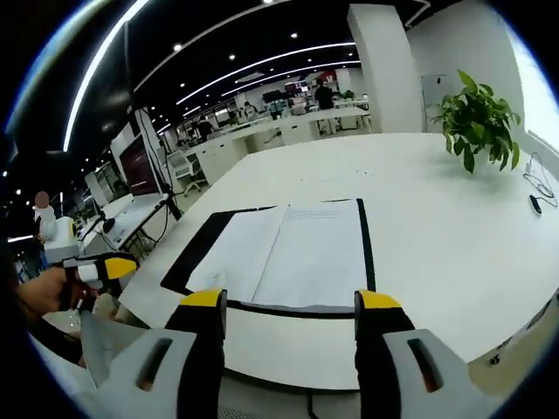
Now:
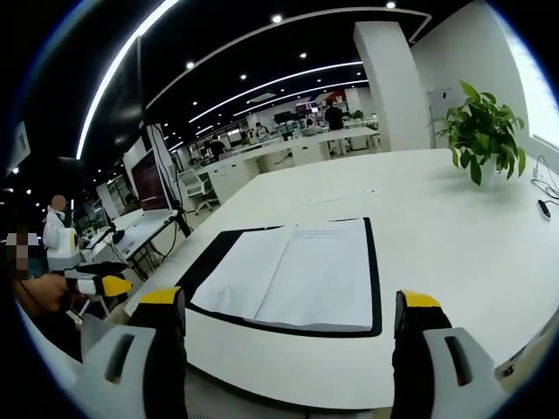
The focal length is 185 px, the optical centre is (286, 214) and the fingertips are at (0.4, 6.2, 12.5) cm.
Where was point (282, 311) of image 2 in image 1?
[279, 293]
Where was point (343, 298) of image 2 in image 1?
[339, 280]
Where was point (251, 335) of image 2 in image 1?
[247, 318]
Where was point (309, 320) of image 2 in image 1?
[306, 302]
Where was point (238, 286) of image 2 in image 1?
[232, 269]
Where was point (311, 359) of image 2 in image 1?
[310, 340]
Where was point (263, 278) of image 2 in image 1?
[258, 260]
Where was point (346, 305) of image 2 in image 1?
[342, 287]
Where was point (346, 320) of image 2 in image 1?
[342, 301]
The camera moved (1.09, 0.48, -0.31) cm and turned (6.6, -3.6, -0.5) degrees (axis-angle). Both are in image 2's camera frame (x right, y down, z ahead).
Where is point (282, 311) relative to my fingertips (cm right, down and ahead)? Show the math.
Match in image 1: (279, 293)
Lens distortion: small
Without the rotation = (279, 293) rotated by (-6.6, 3.6, 0.5) degrees = (290, 320)
Parallax in y = 320 - 311 = 9 px, too small to triangulate
Estimated depth ≈ 27.3 cm
Right of the camera ≈ -0.7 cm
Down from the camera ≈ 15.9 cm
From the fingertips = (right, down, depth) - fingertips = (-0.7, 15.9, 27.3) - (0.4, 6.2, 12.5) = (-1.1, 9.7, 14.8) cm
Between the fingers? no
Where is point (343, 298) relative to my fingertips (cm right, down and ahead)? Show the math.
Match in image 1: (339, 280)
Lens distortion: too large to triangulate
Estimated depth ≈ 25.9 cm
Right of the camera ≈ 9.0 cm
Down from the camera ≈ 13.3 cm
From the fingertips = (right, down, depth) - fingertips = (9.0, 13.3, 25.9) - (0.4, 6.2, 12.5) = (8.6, 7.1, 13.4) cm
Between the fingers? no
